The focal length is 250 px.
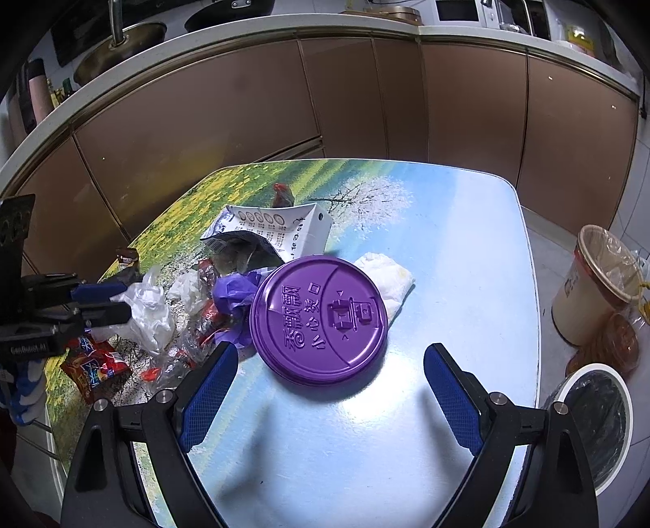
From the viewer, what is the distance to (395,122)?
2.583 ft

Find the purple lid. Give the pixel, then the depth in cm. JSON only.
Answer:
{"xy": [319, 321], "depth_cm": 13.5}

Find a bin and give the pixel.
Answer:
[601, 423]

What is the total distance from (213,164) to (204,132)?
8.2cm

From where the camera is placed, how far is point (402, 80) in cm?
69.5

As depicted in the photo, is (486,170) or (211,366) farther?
(486,170)

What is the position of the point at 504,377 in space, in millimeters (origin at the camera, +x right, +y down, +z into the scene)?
(108, 62, 119)

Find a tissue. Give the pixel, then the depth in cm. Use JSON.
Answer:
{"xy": [389, 280], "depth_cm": 17.3}

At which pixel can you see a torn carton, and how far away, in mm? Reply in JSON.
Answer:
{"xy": [276, 234], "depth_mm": 205}

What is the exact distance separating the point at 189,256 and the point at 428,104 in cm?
108.2

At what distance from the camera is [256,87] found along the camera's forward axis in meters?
0.443

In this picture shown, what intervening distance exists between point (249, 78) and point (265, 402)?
2.030 ft

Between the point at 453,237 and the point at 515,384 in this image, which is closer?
the point at 515,384

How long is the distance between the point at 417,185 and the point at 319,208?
16.5 cm

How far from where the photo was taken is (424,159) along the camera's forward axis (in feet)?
3.351

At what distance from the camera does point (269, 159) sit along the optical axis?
0.574m

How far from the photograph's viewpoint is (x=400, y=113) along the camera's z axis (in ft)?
2.562

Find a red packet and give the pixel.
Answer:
[95, 372]

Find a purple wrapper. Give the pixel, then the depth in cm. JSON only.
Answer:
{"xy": [235, 297], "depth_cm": 15.0}

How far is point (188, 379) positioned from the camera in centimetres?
7.9

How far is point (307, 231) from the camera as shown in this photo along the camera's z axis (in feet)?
0.579

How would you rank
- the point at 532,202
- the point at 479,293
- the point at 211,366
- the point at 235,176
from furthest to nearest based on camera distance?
the point at 532,202 > the point at 235,176 > the point at 479,293 > the point at 211,366

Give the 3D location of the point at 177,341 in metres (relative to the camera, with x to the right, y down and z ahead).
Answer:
(-0.117, 0.050, 0.164)
